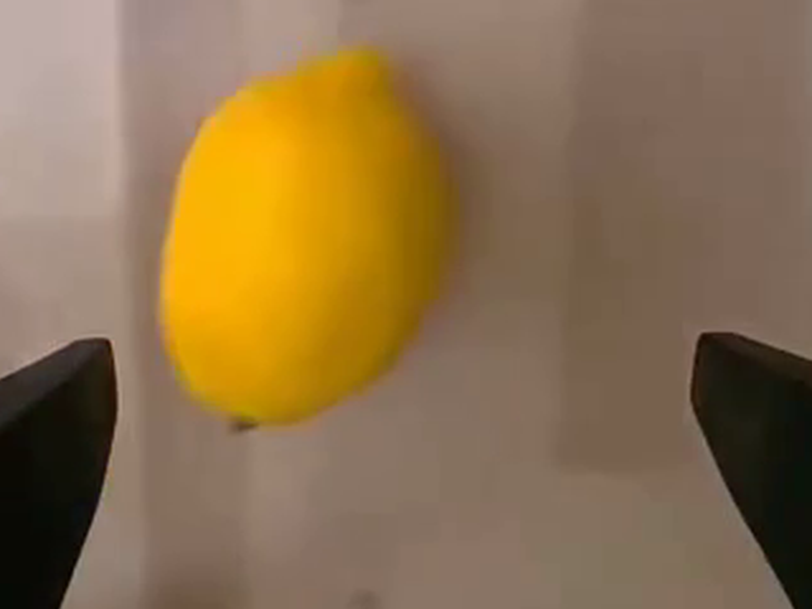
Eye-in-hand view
fingertips to the lemon under 0.6 in?
A. No B. Yes

A.

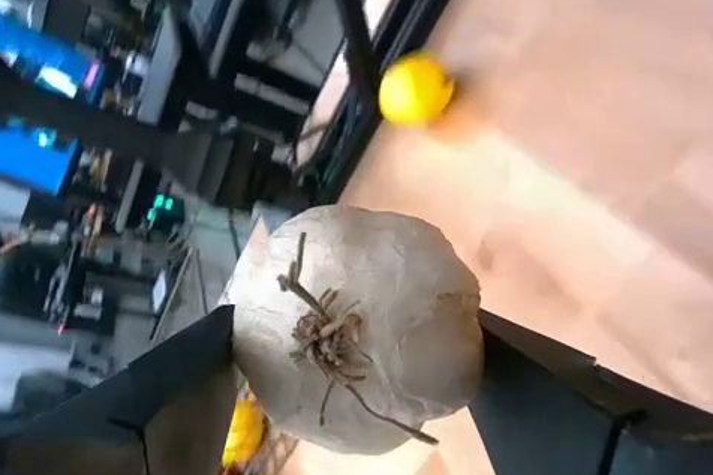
fingertips to the white papery garlic bulb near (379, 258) under 2.7 in?
A. No B. Yes

B.

